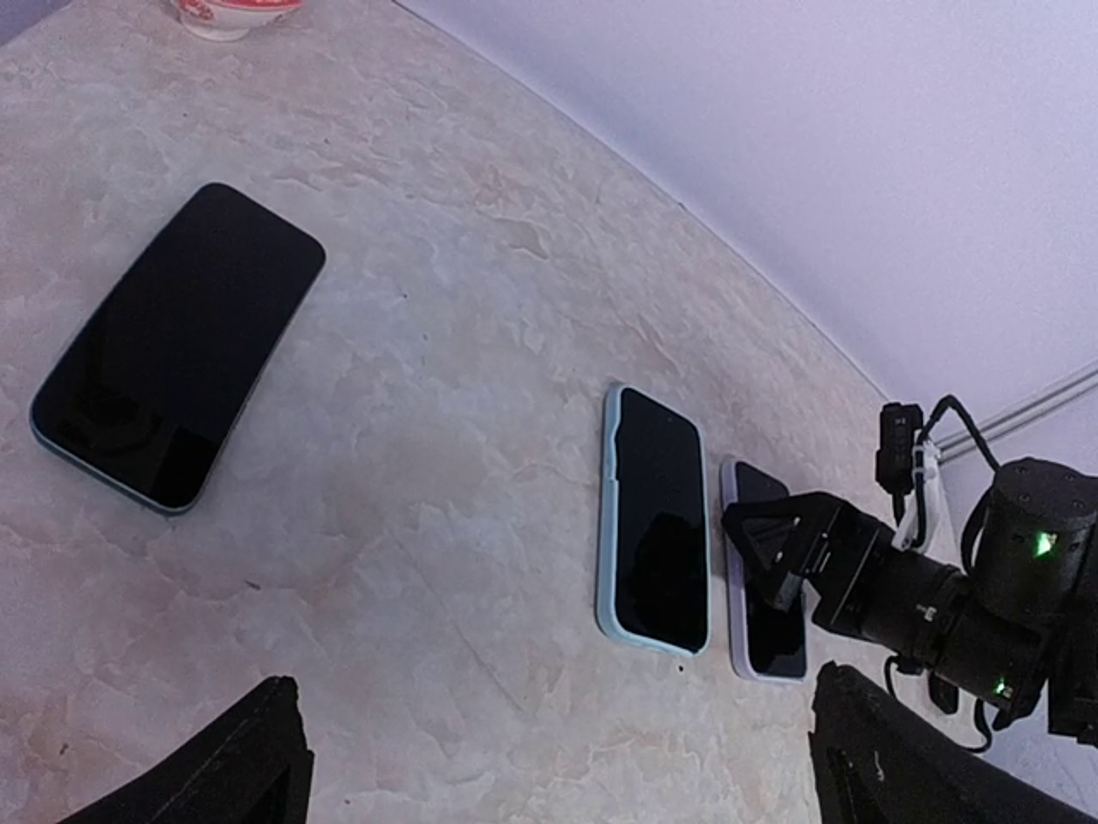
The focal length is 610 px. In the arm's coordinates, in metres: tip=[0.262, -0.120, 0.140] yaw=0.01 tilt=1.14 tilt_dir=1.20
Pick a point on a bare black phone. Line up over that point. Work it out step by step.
Bare black phone: pixel (143, 402)
Spot straight below the gripper: (317, 719)
Error right in the picture: about -0.085 m
Error up in the picture: about 0.095 m
Picture right, in the arm's axes = (cos(yaw), sin(yaw)) = (cos(0.01), sin(0.01)) = (1.000, 0.010)
Picture up, in the arm's axes = (-sin(yaw), cos(yaw)) = (-0.010, 1.000)
Move = error right * picture right + error up * picture up = -0.085 * (1.000, 0.010) + 0.095 * (-0.010, 1.000) = (-0.086, 0.094) m
New position = tip + move = (0.262, -0.120) + (-0.086, 0.094) = (0.176, -0.026) m
Length of the move = sqrt((-0.086)^2 + 0.094^2) = 0.127 m
Already lined up (within 0.02 m)? 0.127 >= 0.02, so no
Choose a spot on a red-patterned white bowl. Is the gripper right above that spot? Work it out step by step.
Red-patterned white bowl: pixel (215, 26)
Spot straight below the gripper: (317, 719)
Error right in the picture: about -0.148 m
Error up in the picture: about 0.319 m
Picture right, in the arm's axes = (cos(yaw), sin(yaw)) = (cos(0.01), sin(0.01)) = (1.000, 0.010)
Picture up, in the arm's axes = (-sin(yaw), cos(yaw)) = (-0.010, 1.000)
Move = error right * picture right + error up * picture up = -0.148 * (1.000, 0.010) + 0.319 * (-0.010, 1.000) = (-0.151, 0.318) m
New position = tip + move = (0.262, -0.120) + (-0.151, 0.318) = (0.111, 0.198) m
Length of the move = sqrt((-0.151)^2 + 0.318^2) = 0.352 m
Lined up (within 0.02 m)? 0.352 >= 0.02, so no
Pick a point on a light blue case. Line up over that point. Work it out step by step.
Light blue case: pixel (611, 627)
Spot straight below the gripper: (317, 719)
Error right in the picture: about 0.134 m
Error up in the picture: about 0.051 m
Picture right, in the arm's axes = (cos(yaw), sin(yaw)) = (cos(0.01), sin(0.01)) = (1.000, 0.010)
Picture up, in the arm's axes = (-sin(yaw), cos(yaw)) = (-0.010, 1.000)
Move = error right * picture right + error up * picture up = 0.134 * (1.000, 0.010) + 0.051 * (-0.010, 1.000) = (0.133, 0.052) m
New position = tip + move = (0.262, -0.120) + (0.133, 0.052) = (0.395, -0.068) m
Length of the move = sqrt(0.133^2 + 0.052^2) = 0.143 m
Already lined up (within 0.02 m)? 0.143 >= 0.02, so no
